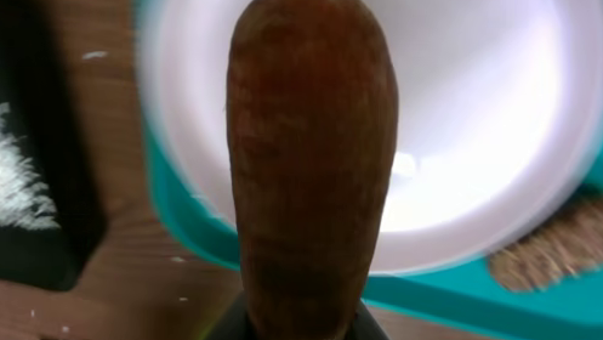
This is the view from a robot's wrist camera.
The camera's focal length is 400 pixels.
What's the distance from my viewpoint to pixel 215,338?
Options: 68 millimetres | 103 millimetres | 155 millimetres | 45 millimetres
68 millimetres
Estimate depth: pixel 597,281.
Options: 146 millimetres | 100 millimetres | 69 millimetres | 212 millimetres
212 millimetres
How far into the scene is pixel 416,310, counting from the camera?
Options: 1107 millimetres | 506 millimetres | 231 millimetres
231 millimetres
Assess if pixel 100,225 is at a larger distance from the camera than pixel 578,164.
Options: Yes | No
Yes
